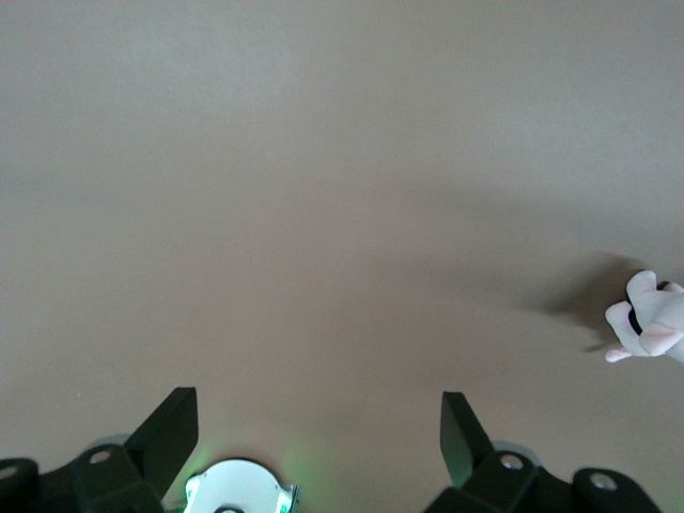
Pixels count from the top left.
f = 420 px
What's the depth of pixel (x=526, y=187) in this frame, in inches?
about 21.8 inches
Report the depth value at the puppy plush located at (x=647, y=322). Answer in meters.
about 0.535 meters
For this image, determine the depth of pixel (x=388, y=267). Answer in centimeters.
about 59.1 centimeters
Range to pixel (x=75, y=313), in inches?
about 24.5 inches
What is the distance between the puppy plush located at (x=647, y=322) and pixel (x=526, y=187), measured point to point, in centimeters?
about 23.4 centimeters
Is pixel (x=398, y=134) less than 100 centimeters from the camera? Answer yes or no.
yes
